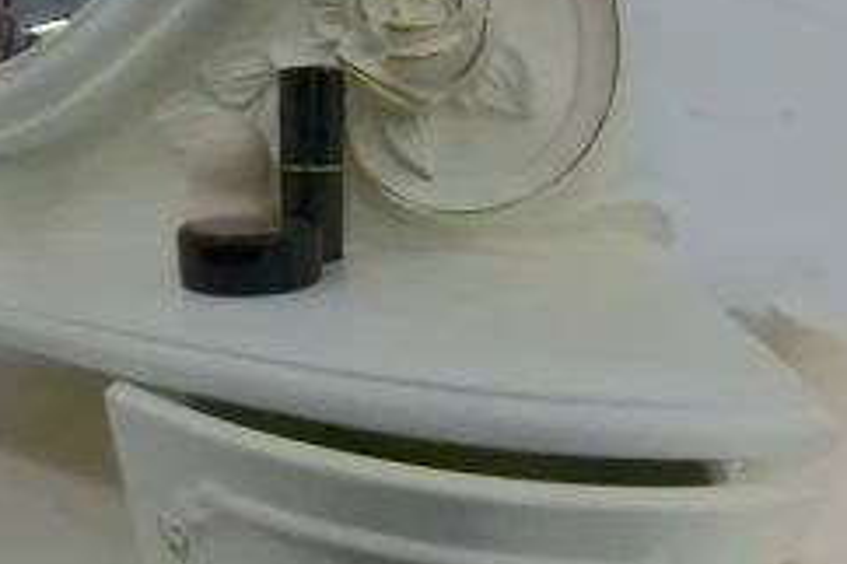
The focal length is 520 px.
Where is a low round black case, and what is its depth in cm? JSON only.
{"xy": [246, 260], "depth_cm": 16.4}
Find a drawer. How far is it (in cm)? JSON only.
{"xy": [418, 499], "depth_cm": 11.1}
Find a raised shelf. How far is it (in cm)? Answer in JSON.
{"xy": [316, 338], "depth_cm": 13.6}
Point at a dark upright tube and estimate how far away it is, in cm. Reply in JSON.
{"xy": [306, 162], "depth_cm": 19.4}
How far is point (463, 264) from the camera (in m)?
0.21
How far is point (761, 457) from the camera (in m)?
0.10
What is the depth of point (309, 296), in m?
0.17
